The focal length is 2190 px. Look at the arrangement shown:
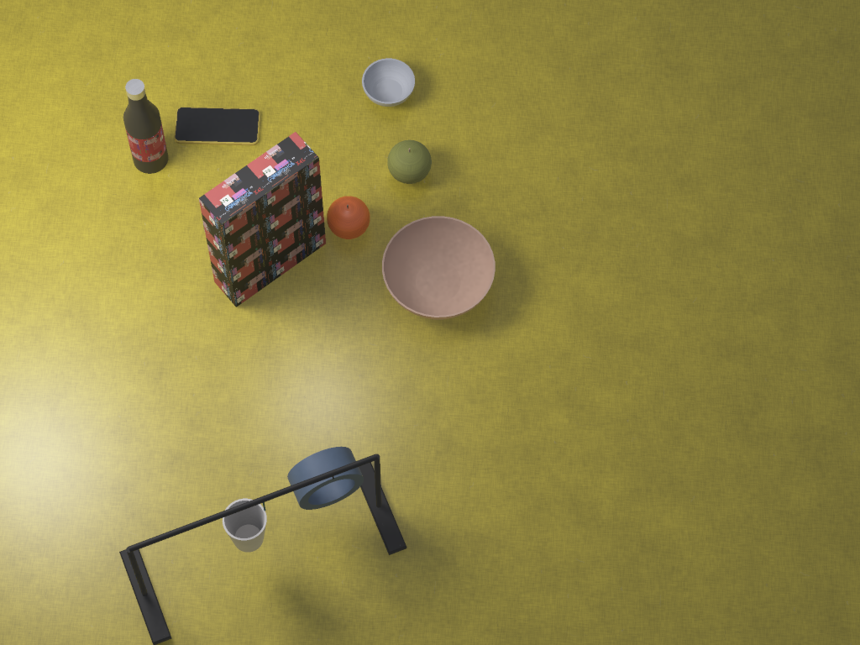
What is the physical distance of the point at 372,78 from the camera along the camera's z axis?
3757 mm

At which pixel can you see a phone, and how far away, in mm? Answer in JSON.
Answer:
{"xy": [217, 126], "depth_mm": 3722}

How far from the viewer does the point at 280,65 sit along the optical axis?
378.3 centimetres

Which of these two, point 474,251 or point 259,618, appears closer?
point 259,618

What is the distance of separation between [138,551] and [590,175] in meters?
0.990

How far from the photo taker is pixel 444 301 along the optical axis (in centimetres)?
358.7

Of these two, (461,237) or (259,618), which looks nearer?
(259,618)

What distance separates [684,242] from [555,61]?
40.8 cm

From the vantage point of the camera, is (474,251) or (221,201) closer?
(221,201)

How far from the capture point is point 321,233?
3.590 metres

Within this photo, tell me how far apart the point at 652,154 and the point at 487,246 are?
0.357 meters

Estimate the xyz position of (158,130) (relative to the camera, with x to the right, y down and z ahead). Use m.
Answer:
(-0.446, -0.315, 3.591)

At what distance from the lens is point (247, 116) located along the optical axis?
373.0cm

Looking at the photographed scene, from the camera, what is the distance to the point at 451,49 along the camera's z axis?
3800 millimetres

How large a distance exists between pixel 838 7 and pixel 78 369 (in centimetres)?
146.4

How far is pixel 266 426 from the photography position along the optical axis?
349.6 cm

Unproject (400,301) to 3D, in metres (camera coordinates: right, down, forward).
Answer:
(-0.048, -0.033, 3.523)

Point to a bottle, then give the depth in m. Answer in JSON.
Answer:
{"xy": [144, 130], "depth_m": 3.565}

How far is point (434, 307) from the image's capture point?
358.0cm
